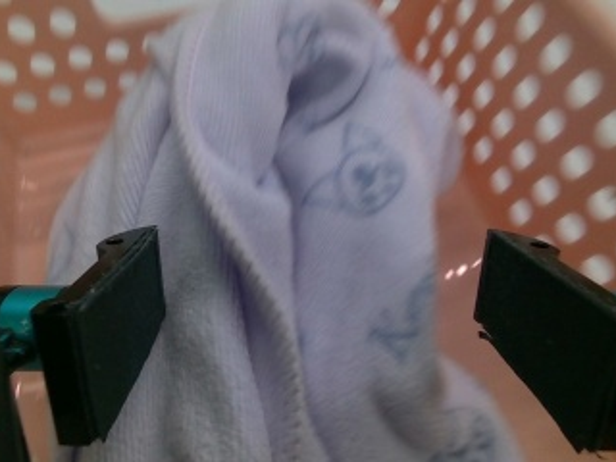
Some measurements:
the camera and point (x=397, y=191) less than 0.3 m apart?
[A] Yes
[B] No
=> [A] Yes
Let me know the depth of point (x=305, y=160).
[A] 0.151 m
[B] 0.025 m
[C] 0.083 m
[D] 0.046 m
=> [A] 0.151 m
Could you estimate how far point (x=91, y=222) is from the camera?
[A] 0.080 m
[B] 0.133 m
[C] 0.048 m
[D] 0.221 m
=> [B] 0.133 m
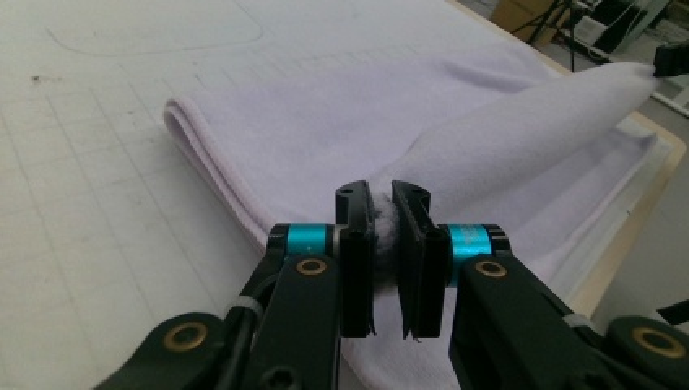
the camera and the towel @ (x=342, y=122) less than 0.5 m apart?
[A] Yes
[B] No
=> [A] Yes
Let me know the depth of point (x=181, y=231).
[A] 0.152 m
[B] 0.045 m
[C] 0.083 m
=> [A] 0.152 m
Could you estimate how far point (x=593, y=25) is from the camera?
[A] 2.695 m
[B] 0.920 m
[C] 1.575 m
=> [A] 2.695 m
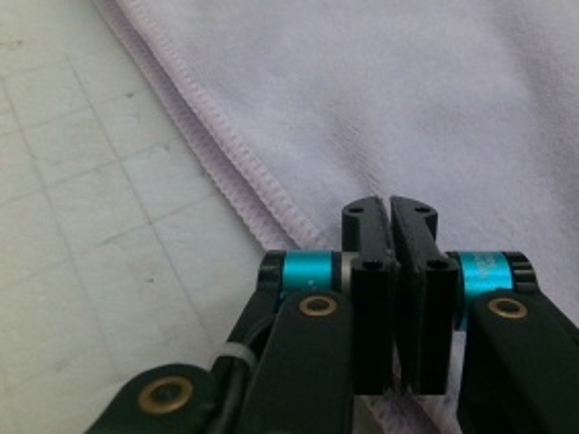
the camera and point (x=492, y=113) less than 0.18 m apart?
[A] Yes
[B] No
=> [A] Yes
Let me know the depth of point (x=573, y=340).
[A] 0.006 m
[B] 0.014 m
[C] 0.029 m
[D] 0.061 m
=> [D] 0.061 m
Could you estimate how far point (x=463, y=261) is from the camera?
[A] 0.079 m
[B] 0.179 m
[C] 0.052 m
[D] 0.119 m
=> [A] 0.079 m
